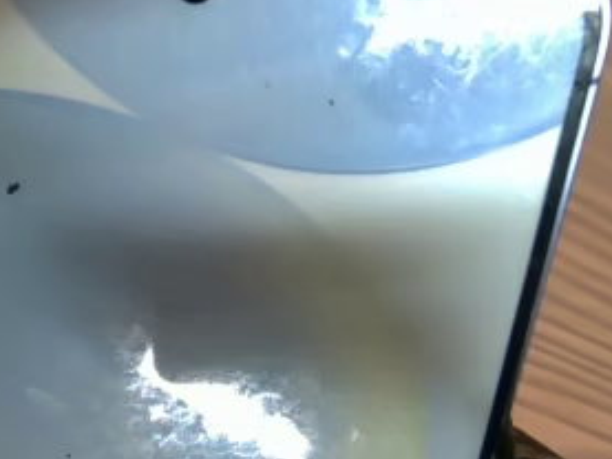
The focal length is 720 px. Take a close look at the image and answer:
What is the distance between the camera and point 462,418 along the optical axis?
0.288 feet

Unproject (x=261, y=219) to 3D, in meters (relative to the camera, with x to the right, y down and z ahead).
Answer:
(-0.005, -0.001, 0.073)

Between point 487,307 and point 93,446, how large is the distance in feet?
0.153

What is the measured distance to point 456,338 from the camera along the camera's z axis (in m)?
0.083

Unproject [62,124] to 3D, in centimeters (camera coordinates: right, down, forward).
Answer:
(-2.3, -1.0, 6.5)

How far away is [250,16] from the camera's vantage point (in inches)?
2.56

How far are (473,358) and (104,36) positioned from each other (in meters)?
0.053

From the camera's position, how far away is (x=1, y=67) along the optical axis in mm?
62

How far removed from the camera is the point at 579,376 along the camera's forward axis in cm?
19.4

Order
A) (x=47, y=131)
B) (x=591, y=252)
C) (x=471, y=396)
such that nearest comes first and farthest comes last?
(x=47, y=131), (x=471, y=396), (x=591, y=252)

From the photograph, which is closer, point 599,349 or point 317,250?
point 317,250

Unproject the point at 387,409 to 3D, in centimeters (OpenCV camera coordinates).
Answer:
(0.9, 2.0, 8.5)

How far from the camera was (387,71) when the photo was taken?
69 millimetres

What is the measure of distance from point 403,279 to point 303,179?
16 mm

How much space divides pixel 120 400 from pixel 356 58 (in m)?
0.045

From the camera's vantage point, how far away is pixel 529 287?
0.080 meters

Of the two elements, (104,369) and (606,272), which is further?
(606,272)

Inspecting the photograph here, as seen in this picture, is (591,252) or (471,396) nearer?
(471,396)

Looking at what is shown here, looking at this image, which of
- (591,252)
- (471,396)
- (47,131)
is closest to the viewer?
(47,131)

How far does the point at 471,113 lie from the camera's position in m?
0.072

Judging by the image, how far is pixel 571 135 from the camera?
0.072 meters
